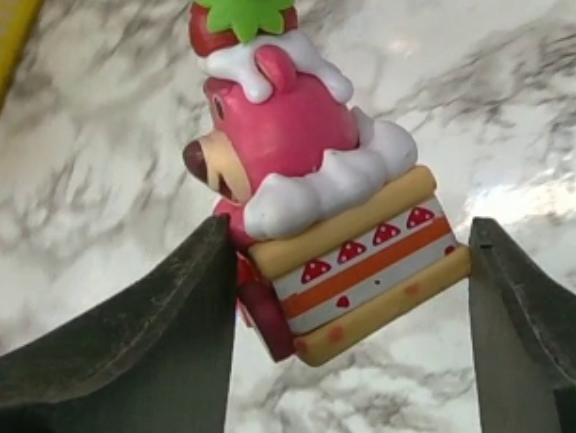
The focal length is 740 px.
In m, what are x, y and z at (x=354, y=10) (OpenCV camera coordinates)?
(0.034, -0.105, 0.368)

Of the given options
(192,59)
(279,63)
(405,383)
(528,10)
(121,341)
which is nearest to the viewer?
(121,341)

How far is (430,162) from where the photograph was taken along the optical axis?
0.331 metres

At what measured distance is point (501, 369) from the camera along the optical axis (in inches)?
3.85

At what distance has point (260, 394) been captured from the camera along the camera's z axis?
0.407 m

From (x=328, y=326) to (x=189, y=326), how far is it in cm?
4.1

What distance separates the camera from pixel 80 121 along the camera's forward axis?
22.03 inches

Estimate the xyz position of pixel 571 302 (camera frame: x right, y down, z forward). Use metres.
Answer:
(0.037, 0.011, 0.095)

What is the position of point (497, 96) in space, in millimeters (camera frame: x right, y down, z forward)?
(90, -51, 306)

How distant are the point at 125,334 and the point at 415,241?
0.214 feet

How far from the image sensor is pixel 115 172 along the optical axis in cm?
52.2

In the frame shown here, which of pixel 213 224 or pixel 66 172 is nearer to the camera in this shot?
pixel 213 224

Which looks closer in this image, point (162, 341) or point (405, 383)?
point (162, 341)

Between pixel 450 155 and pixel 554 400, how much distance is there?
0.265 metres

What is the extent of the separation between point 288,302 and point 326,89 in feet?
0.133

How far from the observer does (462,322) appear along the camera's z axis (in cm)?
31.7

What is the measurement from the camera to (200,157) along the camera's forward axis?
14.7 centimetres

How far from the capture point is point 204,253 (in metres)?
0.121

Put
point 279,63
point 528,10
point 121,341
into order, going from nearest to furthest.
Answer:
point 121,341 → point 279,63 → point 528,10

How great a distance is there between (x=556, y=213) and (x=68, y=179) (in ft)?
1.268

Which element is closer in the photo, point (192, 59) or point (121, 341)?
point (121, 341)

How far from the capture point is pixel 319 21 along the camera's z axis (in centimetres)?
38.7

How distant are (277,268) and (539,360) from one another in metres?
0.065
